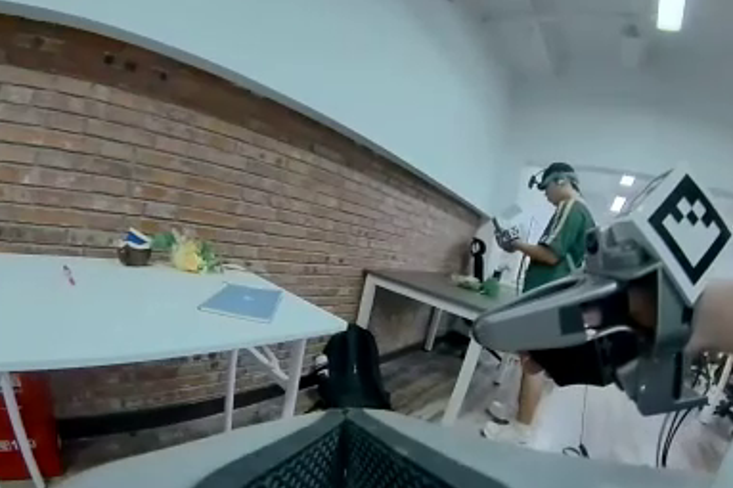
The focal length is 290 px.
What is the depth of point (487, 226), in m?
3.008
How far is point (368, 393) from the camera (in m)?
1.568
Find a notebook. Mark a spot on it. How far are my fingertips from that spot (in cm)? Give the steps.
Where the fingertips would meet: at (367, 401), depth: about 11.0 cm
Notebook: at (236, 303), depth: about 62.2 cm
Ahead = object depth - fingertip depth = 62.2 - 11.0 = 51.2 cm
Right of the fingertips: about -25.7 cm
Down from the fingertips: about 2.5 cm
Distance = sqrt(ahead^2 + right^2 + down^2) = sqrt(51.2^2 + (-25.7)^2 + 2.5^2) = 57.3 cm
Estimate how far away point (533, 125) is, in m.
2.704
